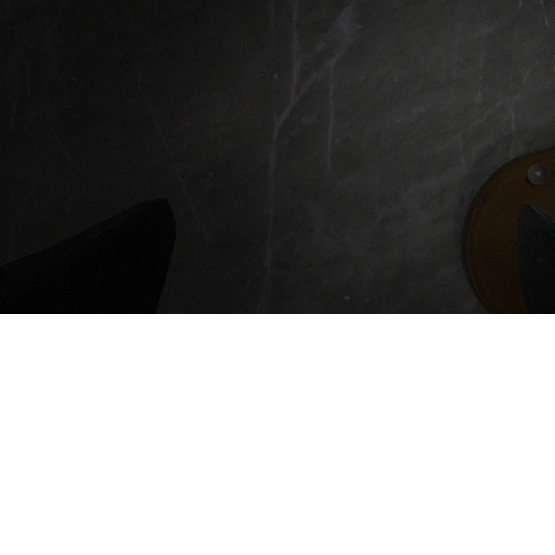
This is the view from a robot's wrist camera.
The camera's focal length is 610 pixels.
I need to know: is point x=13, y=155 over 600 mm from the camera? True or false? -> False.
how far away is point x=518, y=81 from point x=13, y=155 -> About 270 mm, straight-line.
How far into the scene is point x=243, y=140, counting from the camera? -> 325 mm or so.
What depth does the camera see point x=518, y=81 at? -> I'd say 325 mm.
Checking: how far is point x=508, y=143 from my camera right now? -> Approximately 326 mm.
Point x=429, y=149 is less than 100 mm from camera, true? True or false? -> False.
